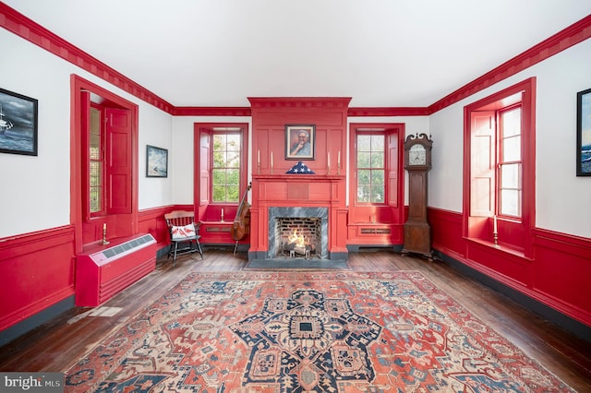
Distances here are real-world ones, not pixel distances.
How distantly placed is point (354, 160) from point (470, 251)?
2818 millimetres

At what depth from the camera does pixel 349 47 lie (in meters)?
2.92

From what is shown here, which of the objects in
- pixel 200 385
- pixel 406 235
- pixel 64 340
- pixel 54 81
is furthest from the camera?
pixel 406 235

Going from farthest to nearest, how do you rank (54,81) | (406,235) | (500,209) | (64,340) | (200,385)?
(406,235)
(500,209)
(54,81)
(64,340)
(200,385)

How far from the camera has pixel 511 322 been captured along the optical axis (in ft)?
8.71

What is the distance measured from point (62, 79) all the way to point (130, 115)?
1279 millimetres

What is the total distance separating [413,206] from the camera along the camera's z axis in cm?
519

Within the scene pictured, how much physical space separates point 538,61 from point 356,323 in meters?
3.82

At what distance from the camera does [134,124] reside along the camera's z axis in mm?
4199

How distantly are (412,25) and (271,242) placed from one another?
3.86 m

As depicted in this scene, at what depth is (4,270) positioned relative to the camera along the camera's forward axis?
2311mm

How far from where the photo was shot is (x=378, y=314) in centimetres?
282

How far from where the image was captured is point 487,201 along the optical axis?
4.14 m

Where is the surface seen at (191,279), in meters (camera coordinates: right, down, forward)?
(-1.65, 1.31, 3.82)

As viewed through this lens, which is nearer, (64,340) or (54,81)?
(64,340)

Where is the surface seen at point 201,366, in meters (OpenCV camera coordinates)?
(-0.78, 1.42, 2.01)

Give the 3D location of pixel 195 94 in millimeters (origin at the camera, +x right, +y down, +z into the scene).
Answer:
(-1918, -1953, 4617)

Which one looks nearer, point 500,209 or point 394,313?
point 394,313

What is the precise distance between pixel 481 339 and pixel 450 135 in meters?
3.68

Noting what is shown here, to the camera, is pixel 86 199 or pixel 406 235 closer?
pixel 86 199

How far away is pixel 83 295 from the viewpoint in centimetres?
300

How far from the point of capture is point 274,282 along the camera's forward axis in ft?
12.3

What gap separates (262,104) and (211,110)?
1366 mm
